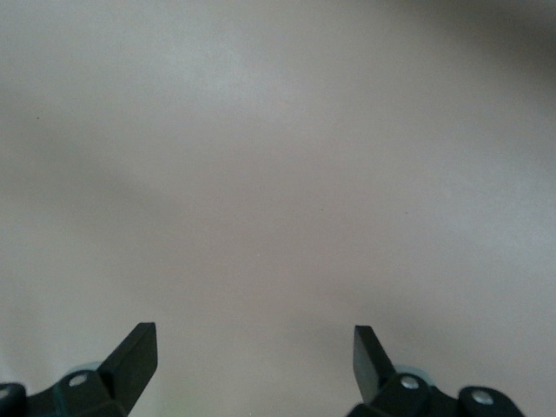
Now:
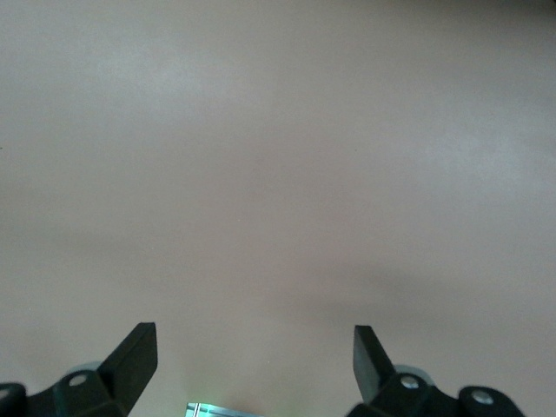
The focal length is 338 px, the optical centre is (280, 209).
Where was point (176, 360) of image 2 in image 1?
[155, 383]
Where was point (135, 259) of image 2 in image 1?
[140, 266]
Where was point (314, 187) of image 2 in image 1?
[350, 241]
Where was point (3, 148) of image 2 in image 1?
[40, 120]
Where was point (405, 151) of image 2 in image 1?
[463, 228]
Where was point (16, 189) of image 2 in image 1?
[41, 164]
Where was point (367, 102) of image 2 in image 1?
[434, 163]
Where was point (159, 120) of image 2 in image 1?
[202, 128]
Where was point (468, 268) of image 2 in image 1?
[504, 377]
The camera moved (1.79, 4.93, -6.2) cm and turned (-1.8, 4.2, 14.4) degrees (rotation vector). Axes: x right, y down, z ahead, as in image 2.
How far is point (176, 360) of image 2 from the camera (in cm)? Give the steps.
Match in image 1: (155, 383)
Lens distortion: small
With the camera's turn undone = (155, 383) rotated by (1.8, -4.2, -14.4) degrees = (176, 403)
Shift in y = 403 - 360 = 43 px
Pixels from centre = 403 - 209 = 194 px
Depth = (focal length × move down - pixels from centre × move ahead) / shift = (338 × 4.93 - 194 × (-6.2)) / 43 = (1666.34 - (-1202.8)) / 43 = 2869.14 / 43 = 66.7 cm
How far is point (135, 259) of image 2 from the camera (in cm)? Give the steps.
Match in image 1: (140, 266)
Lens distortion: small
With the camera's turn undone = (140, 266) rotated by (1.8, -4.2, -14.4) degrees = (129, 294)
Shift in y = 294 - 259 = 35 px
Pixels from centre = 294 - 209 = 85 px
Depth = (focal length × move down - pixels from centre × move ahead) / shift = (338 × 4.93 - 85 × (-6.2)) / 35 = (1666.34 - (-527)) / 35 = 2193.34 / 35 = 62.7 cm
